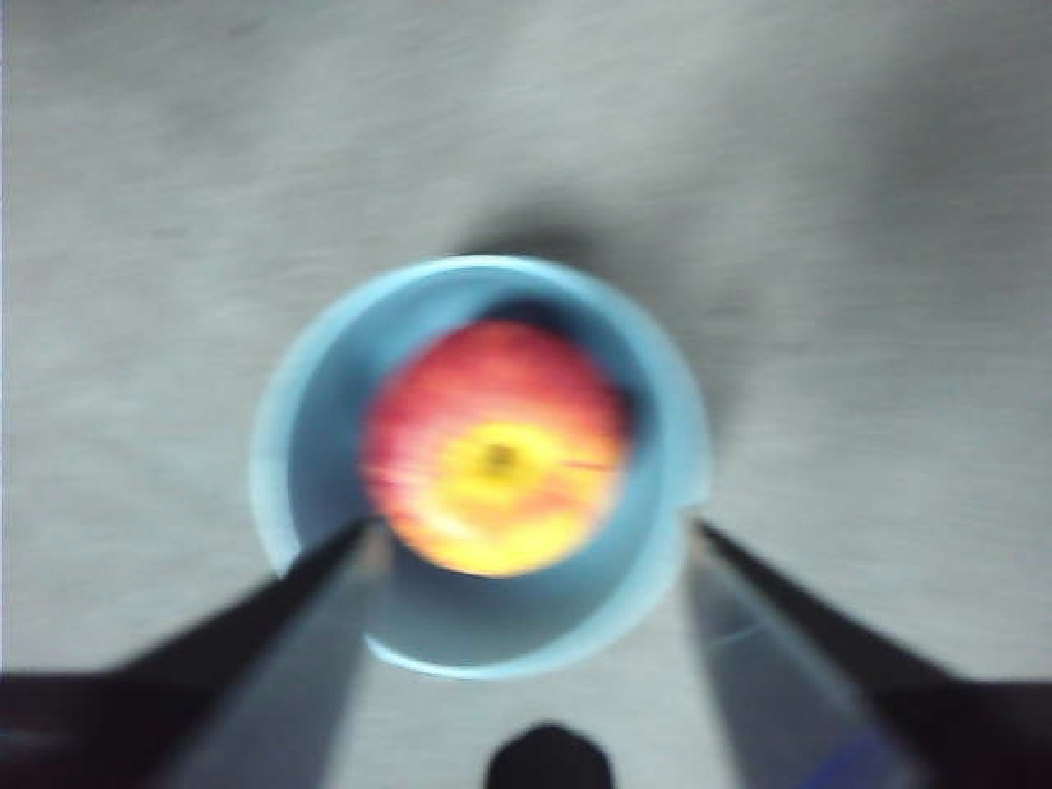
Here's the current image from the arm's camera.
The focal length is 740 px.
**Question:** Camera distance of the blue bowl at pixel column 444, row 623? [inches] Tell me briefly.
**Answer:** 9.0 inches, roughly.

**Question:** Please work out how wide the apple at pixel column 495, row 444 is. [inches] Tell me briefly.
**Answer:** That'd be about 2.9 inches.

